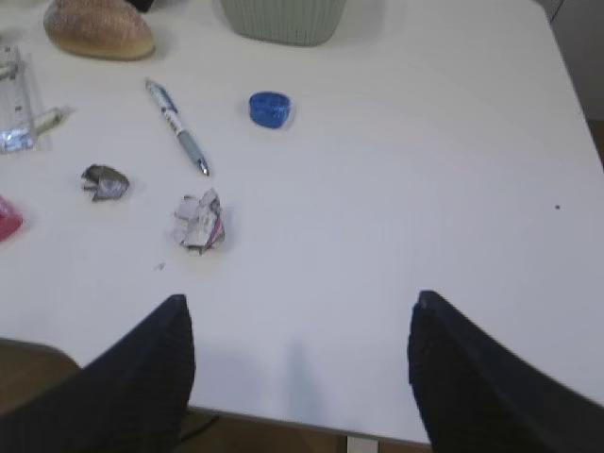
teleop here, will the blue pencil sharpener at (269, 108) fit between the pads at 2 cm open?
No

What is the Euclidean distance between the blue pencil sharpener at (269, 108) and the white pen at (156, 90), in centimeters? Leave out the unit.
11.7

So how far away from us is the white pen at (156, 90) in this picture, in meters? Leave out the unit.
0.468

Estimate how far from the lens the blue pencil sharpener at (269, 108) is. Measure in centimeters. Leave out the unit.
45.7

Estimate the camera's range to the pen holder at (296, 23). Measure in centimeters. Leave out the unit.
51.4

